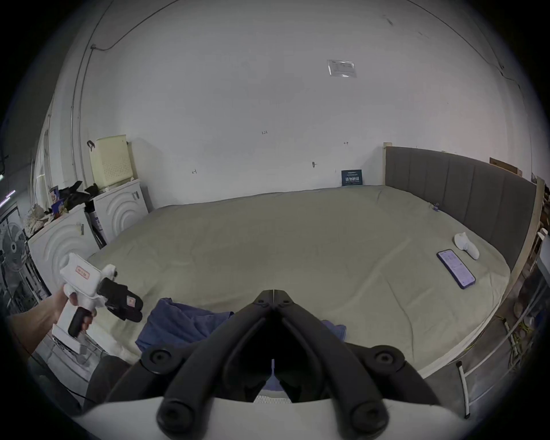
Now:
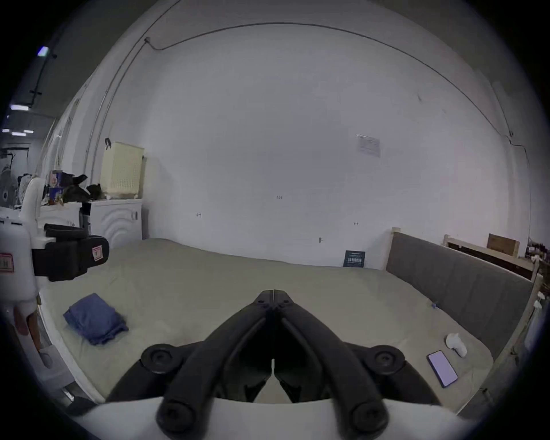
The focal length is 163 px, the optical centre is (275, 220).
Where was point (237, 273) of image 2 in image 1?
[239, 208]
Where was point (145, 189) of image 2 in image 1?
[138, 169]
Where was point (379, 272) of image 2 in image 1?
[378, 187]
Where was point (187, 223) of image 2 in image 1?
[185, 183]
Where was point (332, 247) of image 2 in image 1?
[326, 169]
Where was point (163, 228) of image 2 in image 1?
[164, 196]
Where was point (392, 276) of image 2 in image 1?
[391, 189]
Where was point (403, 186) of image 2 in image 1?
[386, 102]
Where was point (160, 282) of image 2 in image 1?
[170, 234]
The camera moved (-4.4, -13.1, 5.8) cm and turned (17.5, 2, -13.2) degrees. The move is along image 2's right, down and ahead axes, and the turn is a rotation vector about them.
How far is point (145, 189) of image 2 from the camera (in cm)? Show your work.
In image 1: (138, 169)
Lens distortion: too large to triangulate
Depth by eye ≈ 127.9 cm
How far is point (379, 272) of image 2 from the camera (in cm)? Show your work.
In image 1: (378, 187)
Lens distortion: too large to triangulate
Depth by eye ≈ 100.1 cm
